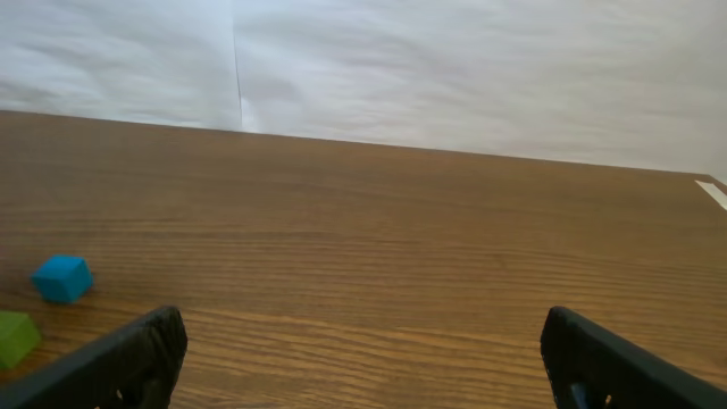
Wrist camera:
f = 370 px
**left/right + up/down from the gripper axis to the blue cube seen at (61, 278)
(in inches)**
The gripper should go 9.6 inches left and 4.6 inches down.

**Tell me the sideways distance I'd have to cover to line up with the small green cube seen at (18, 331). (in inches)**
That's 9.4 inches left.

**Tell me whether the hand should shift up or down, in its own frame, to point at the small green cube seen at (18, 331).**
Move down.

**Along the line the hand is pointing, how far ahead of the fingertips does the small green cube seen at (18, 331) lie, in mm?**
About 107 millimetres.

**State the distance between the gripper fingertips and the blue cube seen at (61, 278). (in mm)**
311 millimetres from the fingertips.

